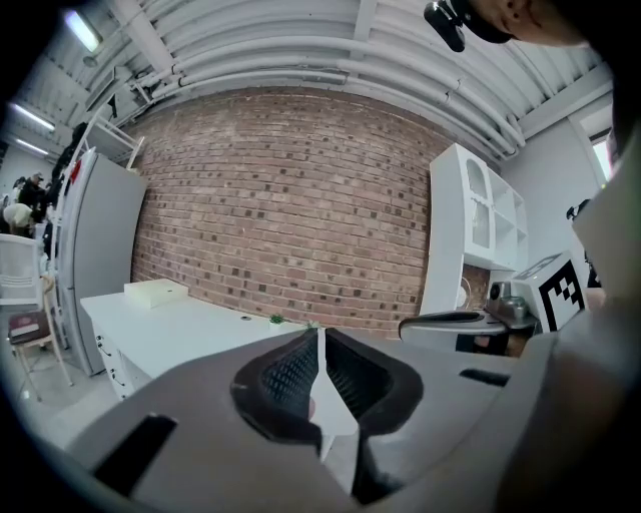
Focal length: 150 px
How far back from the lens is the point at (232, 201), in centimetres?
83.8
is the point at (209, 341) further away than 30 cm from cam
yes
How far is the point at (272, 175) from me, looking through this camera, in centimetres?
85.5
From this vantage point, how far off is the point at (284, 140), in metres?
0.869
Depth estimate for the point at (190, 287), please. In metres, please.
0.803
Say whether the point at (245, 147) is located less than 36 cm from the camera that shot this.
no
